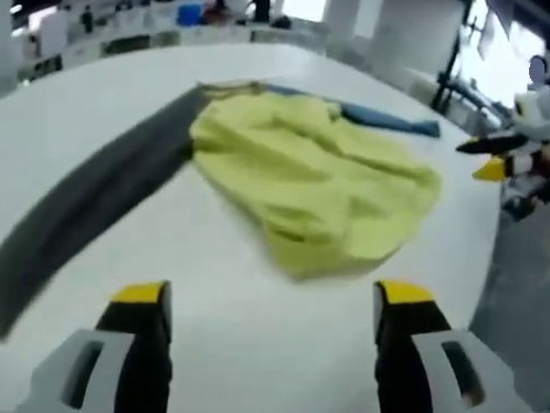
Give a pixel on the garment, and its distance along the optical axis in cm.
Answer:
(311,181), 23.1 cm

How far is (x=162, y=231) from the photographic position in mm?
178

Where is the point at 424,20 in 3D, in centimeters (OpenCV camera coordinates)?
(294.4, -346.8, 272.4)

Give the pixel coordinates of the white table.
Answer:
(240,336)

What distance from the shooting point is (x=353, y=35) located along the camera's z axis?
316.2 cm

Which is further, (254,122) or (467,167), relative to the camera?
(467,167)

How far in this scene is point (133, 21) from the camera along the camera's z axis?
4.310 feet

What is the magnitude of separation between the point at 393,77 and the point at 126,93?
497.6 cm

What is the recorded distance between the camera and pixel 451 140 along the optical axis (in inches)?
18.66

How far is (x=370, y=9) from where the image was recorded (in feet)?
9.469

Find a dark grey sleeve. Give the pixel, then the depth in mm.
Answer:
[74, 209], 164 mm

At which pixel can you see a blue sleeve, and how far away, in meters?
[389,120], 0.426 meters

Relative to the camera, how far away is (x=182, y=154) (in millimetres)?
242

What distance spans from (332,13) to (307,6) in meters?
0.902

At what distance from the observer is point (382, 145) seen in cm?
34.0

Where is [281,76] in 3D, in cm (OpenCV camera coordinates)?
(1.7, -33.5, 54.4)

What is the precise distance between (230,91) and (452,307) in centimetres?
46.2

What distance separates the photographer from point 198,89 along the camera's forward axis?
371 mm

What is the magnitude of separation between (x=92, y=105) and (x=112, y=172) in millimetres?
256

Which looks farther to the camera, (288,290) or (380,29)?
(380,29)

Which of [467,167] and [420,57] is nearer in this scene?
[467,167]
